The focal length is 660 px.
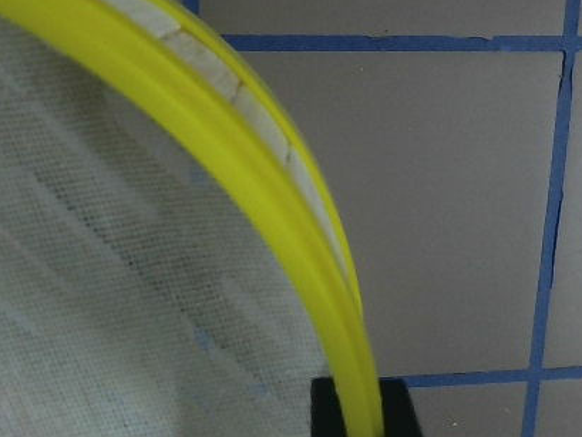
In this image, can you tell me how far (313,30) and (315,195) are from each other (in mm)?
302

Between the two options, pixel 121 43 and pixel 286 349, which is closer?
pixel 121 43

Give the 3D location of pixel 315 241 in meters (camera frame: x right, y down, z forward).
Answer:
(0.004, 0.004, 0.107)

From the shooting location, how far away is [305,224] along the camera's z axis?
4.18 inches

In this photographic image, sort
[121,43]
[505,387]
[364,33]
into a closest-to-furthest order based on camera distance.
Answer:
1. [121,43]
2. [364,33]
3. [505,387]

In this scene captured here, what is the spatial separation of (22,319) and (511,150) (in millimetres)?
342

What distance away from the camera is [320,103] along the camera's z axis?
1.341 ft

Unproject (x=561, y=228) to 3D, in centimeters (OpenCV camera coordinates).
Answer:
(18.7, 0.7, 45.0)

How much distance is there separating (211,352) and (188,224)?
34 mm

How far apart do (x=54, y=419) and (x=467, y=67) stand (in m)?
0.33

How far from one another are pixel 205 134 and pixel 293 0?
313 millimetres

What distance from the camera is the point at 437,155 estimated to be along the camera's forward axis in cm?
42.5

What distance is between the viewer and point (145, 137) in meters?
0.14

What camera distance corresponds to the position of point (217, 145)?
100mm

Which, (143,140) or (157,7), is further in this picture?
(143,140)

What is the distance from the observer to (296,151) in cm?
12.6

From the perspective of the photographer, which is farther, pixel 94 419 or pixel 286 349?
pixel 94 419

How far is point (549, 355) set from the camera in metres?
0.48

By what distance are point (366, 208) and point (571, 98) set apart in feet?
0.50

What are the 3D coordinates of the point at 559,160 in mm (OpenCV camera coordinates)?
(181, -39, 434)

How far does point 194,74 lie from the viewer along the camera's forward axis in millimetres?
104

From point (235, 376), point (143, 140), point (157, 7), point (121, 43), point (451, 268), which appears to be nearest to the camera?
point (121, 43)

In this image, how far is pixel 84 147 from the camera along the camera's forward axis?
15.0 cm
